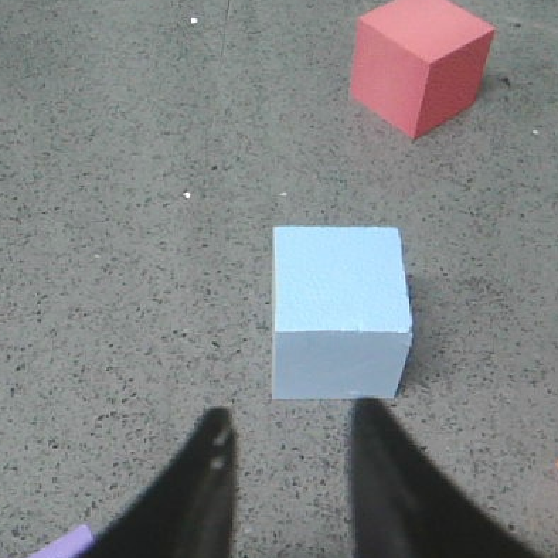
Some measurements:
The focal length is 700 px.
Before I do anything, I need to know how wide the red cube is.

That'd be about 9.2 cm.

How far is the red cube seen at (422, 48) away from the pale blue block seen at (340, 285)?

Just about 18.7 cm.

Determine whether the pale blue block is wider than 14 cm. Reply YES or NO.

NO

Which one's further back, the red cube or the pale blue block?

The red cube is the farther one.

